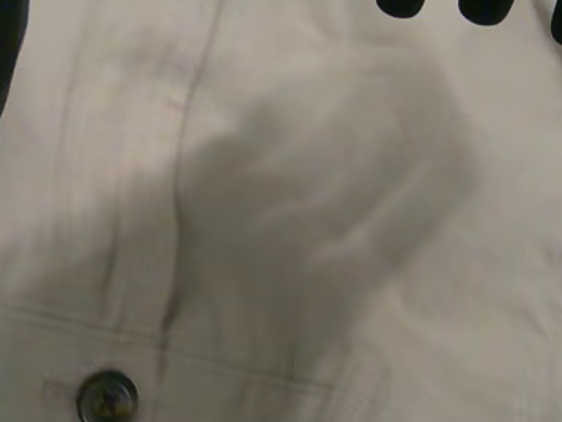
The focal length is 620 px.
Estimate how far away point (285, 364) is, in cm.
20.6
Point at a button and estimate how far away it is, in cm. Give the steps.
Location: (106, 399)
Edge pixels: (76, 401), (137, 401)
Span in pixels = 137 - 76 = 61 px
True span ~ 1.7 cm
Distance from the camera = focal length * true span / span in pixels = 620 * 1.7 / 61 = 17.3 cm
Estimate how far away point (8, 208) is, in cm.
18.3
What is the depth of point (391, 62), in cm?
26.4
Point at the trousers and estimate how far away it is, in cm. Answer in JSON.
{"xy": [391, 210], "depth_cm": 24.6}
